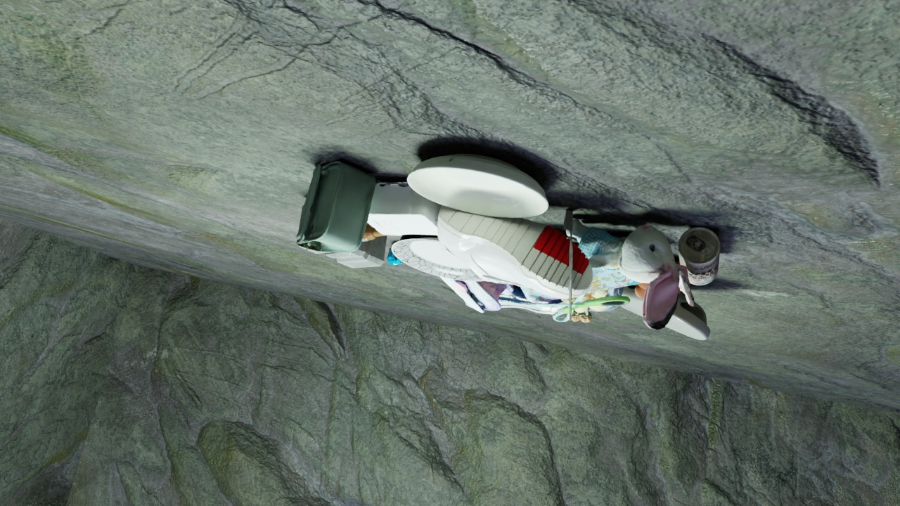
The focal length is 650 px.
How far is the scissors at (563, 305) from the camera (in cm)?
104.4
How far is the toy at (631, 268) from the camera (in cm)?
89.5
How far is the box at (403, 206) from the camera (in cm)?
97.2
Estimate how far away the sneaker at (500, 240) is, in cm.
93.1
